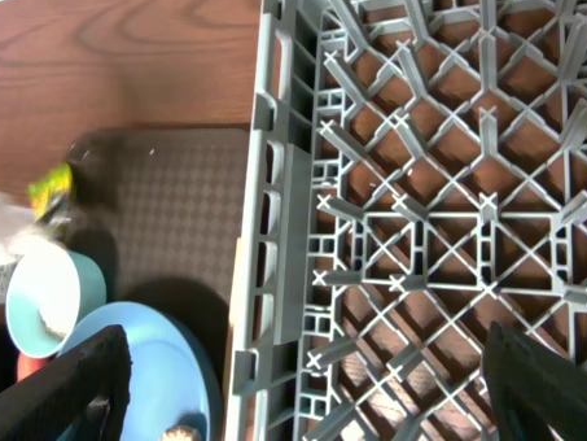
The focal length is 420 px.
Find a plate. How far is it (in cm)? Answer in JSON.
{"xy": [175, 388], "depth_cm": 41.5}
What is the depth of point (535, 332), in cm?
29.0
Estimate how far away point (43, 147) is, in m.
0.57
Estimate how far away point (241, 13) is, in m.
0.46
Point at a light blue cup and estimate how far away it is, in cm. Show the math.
Position in the image: (57, 276)
Opposite edges: (10, 334), (87, 257)
Size in pixels = √((87 - 10)² + (334 - 257)²) = 109 px
Physical size ≈ 12.4 cm
Distance = focal length × physical size / size in pixels = 420 × 12.4 / 109 = 47.8 cm
